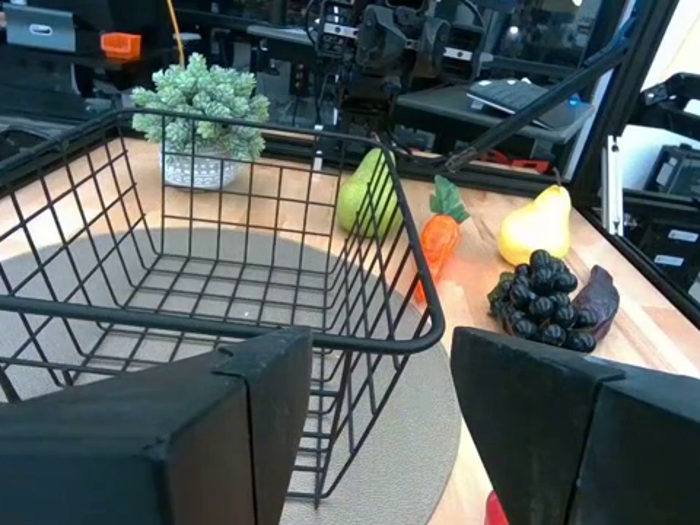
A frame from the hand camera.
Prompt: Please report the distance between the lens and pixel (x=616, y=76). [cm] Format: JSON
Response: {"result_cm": 65.3}

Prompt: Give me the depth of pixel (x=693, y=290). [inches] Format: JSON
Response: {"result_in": 30.7}

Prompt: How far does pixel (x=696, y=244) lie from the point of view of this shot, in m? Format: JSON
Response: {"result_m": 0.752}

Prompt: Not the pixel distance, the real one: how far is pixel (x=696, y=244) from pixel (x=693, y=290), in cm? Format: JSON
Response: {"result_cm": 8.3}

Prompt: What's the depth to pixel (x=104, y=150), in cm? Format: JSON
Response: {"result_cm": 64.6}

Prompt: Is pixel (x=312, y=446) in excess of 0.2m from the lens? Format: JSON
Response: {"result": true}

